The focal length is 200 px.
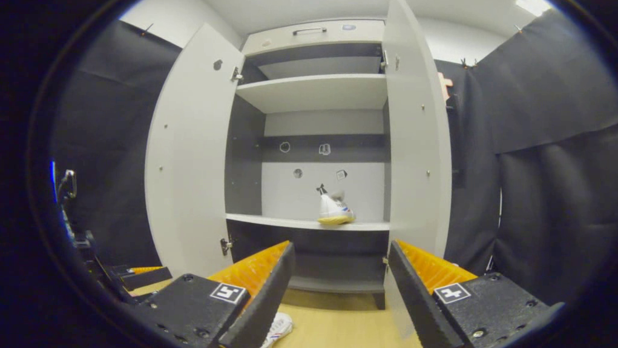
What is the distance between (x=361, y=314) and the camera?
1.337 ft

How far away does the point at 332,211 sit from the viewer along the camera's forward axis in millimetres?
423

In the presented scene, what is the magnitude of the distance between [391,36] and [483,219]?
1.059m

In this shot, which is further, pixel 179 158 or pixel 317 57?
pixel 317 57

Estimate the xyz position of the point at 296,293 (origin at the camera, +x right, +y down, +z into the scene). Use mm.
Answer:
(-62, 456, 542)

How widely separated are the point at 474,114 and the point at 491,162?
0.324m

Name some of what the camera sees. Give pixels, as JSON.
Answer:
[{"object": "floor shoe", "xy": [275, 329]}]

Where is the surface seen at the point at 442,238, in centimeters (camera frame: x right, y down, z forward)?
(14.3, 8.3, 16.5)

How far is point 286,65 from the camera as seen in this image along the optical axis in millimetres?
625

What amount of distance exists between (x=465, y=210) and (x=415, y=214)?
80.5 cm

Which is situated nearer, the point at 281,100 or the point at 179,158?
the point at 179,158

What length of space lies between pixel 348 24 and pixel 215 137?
1.922 feet

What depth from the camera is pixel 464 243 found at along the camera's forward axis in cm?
72.2

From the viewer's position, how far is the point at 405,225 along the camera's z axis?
0.295 m

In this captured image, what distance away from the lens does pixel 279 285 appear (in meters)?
0.105

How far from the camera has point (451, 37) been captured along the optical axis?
2.818 ft

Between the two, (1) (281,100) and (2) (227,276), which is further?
(1) (281,100)

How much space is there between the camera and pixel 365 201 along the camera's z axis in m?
0.692
